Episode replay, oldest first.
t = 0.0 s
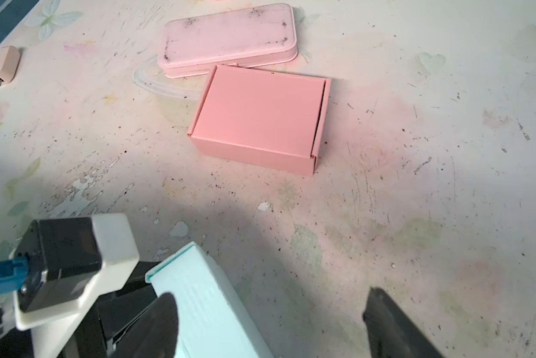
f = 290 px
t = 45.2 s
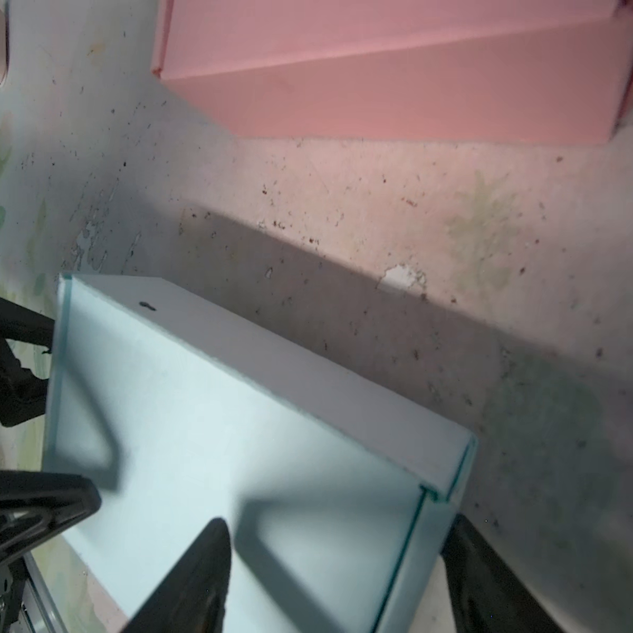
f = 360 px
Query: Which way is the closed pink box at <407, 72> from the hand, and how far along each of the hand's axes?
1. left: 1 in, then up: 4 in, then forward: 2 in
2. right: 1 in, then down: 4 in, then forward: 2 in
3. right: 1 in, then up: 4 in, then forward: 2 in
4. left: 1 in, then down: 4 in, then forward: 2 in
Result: 3
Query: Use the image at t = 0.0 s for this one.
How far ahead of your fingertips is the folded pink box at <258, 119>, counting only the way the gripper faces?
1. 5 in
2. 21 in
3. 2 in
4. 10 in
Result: 4
